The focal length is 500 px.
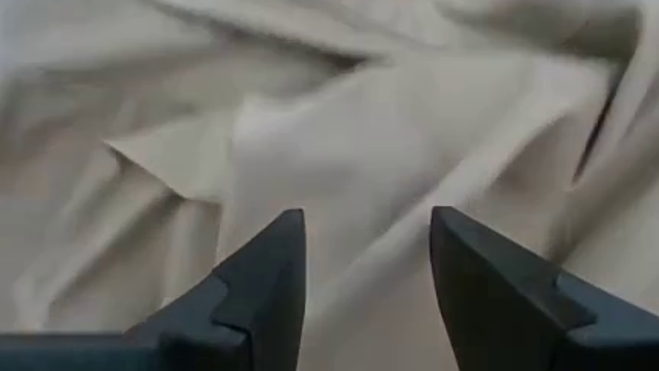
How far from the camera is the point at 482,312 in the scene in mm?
80

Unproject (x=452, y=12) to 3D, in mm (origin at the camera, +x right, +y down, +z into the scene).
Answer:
(46, -65, 184)

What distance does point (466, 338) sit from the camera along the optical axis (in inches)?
3.48

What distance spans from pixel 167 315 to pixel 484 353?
5.0cm

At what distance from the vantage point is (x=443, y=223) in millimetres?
97

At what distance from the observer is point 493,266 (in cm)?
7.7

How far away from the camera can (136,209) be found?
6.93 inches

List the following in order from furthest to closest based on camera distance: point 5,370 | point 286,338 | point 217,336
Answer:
1. point 286,338
2. point 217,336
3. point 5,370

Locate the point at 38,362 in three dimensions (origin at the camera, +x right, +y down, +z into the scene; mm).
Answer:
(-20, 12, 34)

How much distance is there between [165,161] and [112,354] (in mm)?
149

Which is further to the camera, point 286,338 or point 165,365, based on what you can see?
point 286,338

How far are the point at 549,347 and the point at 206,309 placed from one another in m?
0.04

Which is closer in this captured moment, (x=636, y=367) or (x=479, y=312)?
(x=636, y=367)

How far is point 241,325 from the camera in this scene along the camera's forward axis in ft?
0.20

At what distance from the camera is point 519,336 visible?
0.07 meters

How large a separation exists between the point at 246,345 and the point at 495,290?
0.04 metres

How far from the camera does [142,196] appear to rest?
0.18m

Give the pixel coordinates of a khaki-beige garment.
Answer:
[333,81]
